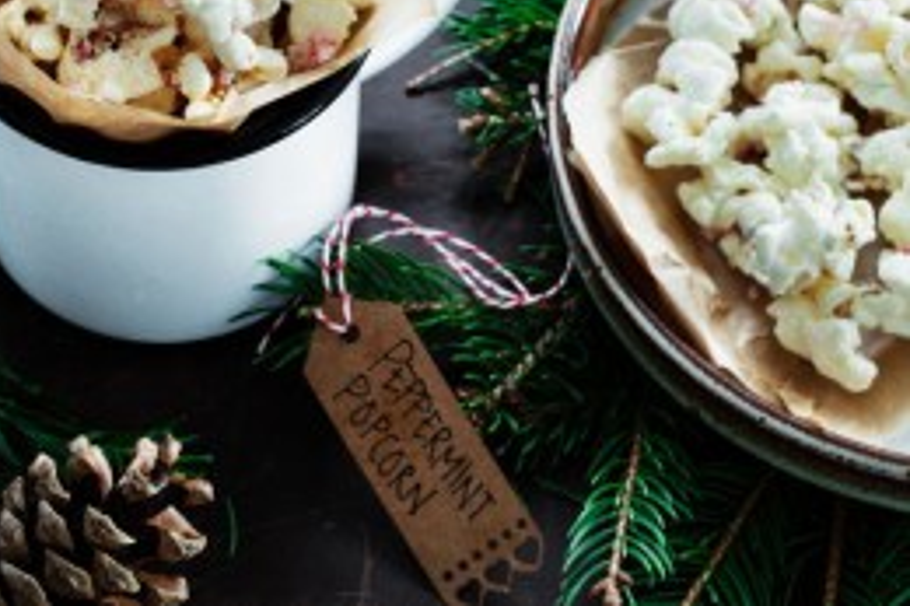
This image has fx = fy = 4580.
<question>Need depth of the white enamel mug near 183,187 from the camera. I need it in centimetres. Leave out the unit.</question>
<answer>85.7</answer>
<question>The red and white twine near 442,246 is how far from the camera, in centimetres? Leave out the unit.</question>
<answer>92.5</answer>
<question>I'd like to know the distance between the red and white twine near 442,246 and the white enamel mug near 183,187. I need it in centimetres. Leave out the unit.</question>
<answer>8.5</answer>
